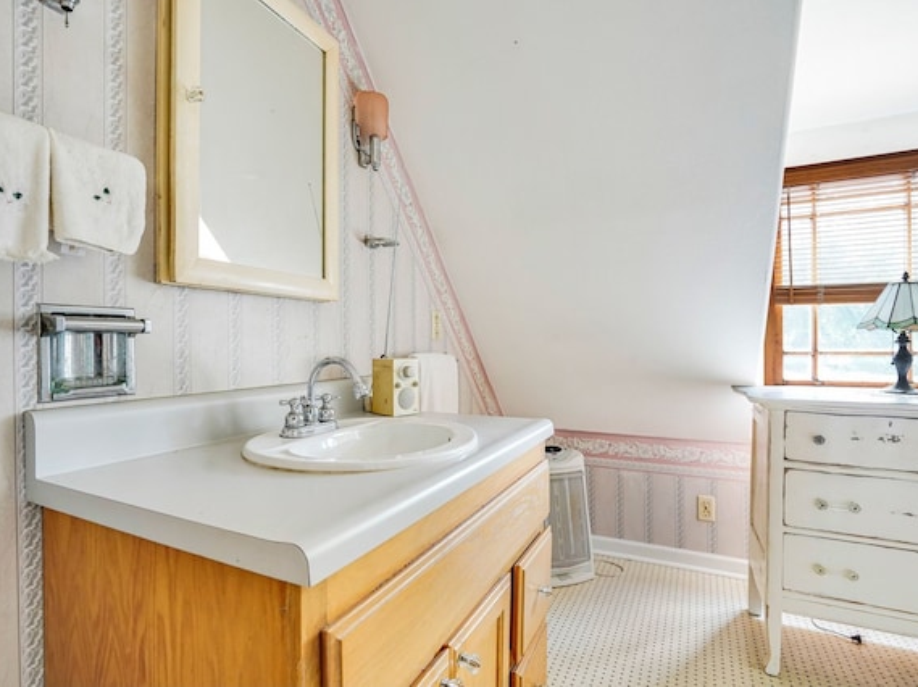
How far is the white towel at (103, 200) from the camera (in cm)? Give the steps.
Opposite edges: (51, 130), (133, 254)
Actual size ~ 23.4 cm
Size in pixels = sqrt((133 - 51)**2 + (254 - 130)**2) = 149 px
Focal length ~ 510 px
Depth = focal length * actual size / size in pixels = 510 * 23.4 / 149 = 80.1 cm
